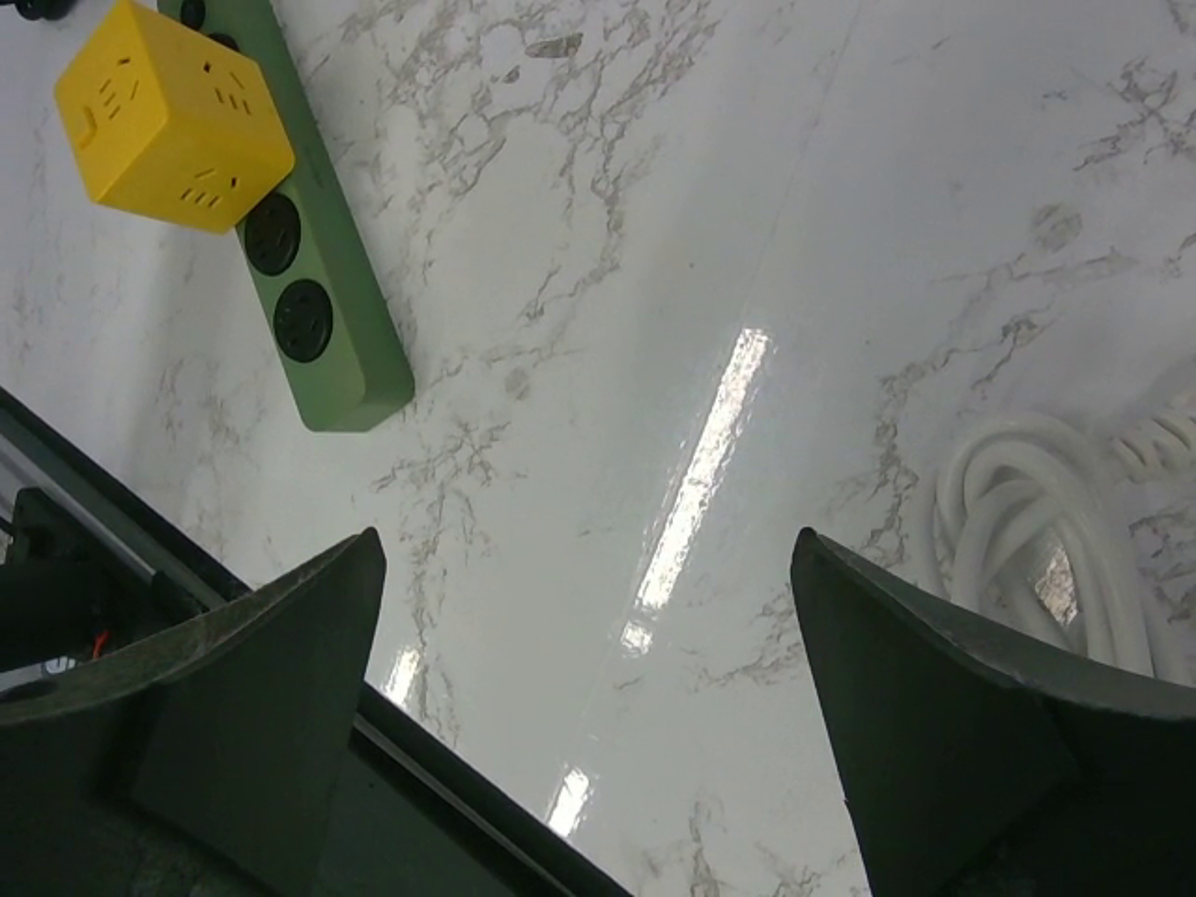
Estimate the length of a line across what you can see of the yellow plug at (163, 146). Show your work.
Actual span ≈ 7.9 cm
Edge pixels: (131, 209), (217, 43)
Span in pixels = √((217 − 131)² + (209 − 43)²) = 187 px
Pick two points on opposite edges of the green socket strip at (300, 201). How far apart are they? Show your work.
Actual span ≈ 4.8 cm
Edge pixels: (241, 222), (338, 188)
Span in pixels = √((338 − 241)² + (222 − 188)²) = 103 px
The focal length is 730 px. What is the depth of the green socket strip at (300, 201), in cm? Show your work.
Distance from the camera = focal length × actual span ÷ span in pixels = 730 × 4.8 ÷ 103 = 34.0 cm
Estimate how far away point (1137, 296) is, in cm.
20.3
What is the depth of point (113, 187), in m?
0.29
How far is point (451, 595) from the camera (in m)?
0.33
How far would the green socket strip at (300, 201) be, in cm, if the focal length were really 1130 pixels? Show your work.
Distance from the camera = focal length × actual span ÷ span in pixels = 1130 × 4.8 ÷ 103 = 52.7 cm
